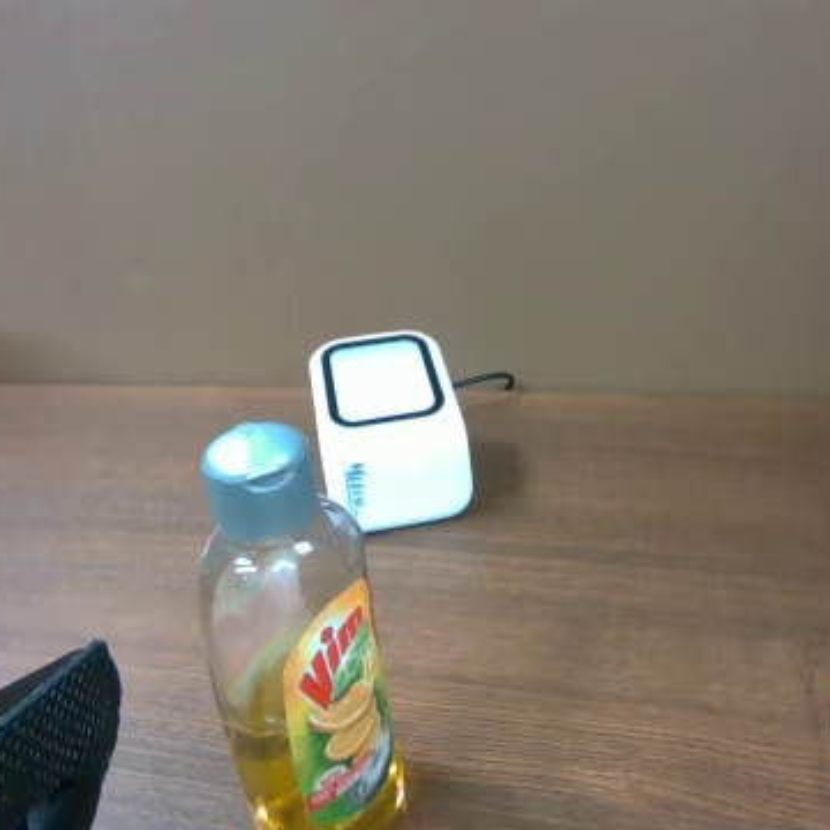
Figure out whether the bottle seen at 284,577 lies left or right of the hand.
Left

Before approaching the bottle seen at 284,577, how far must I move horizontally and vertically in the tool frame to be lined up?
2.4 inches left / 2.7 inches down

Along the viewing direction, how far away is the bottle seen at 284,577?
9.0 inches

